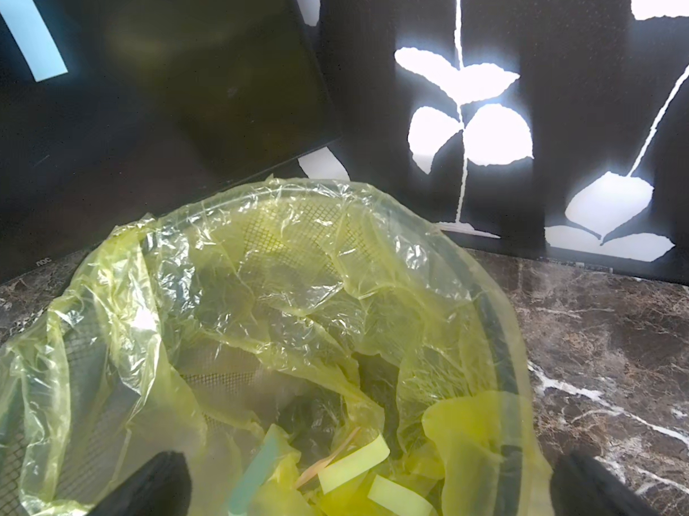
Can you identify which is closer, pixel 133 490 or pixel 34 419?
pixel 133 490

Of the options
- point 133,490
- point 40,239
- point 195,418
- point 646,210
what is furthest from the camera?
point 646,210

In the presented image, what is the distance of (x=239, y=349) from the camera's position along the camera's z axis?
297 millimetres

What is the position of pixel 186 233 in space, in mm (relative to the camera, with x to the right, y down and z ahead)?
(-94, -14, 233)

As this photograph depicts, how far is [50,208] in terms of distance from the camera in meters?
0.335

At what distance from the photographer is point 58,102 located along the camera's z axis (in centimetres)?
27.8

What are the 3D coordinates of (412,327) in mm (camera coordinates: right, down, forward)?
(45, 43, 248)

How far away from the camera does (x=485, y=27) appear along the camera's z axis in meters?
0.327

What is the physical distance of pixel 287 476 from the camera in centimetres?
28.8

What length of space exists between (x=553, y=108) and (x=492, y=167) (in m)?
0.094

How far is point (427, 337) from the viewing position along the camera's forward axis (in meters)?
0.224

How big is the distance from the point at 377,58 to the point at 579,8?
0.602ft

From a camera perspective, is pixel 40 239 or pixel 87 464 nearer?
pixel 87 464

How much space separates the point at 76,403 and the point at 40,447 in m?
0.022

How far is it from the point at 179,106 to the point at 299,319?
182 millimetres

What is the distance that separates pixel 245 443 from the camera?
12.82 inches

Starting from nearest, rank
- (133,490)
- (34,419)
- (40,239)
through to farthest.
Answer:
(133,490)
(34,419)
(40,239)

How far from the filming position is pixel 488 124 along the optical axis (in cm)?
39.9

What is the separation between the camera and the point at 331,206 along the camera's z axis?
0.751ft

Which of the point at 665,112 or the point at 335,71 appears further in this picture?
the point at 335,71

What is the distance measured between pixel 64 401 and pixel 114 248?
77mm

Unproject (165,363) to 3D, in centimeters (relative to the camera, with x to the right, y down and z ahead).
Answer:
(-10.6, 5.8, 23.3)

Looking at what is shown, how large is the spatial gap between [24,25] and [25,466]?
235 millimetres
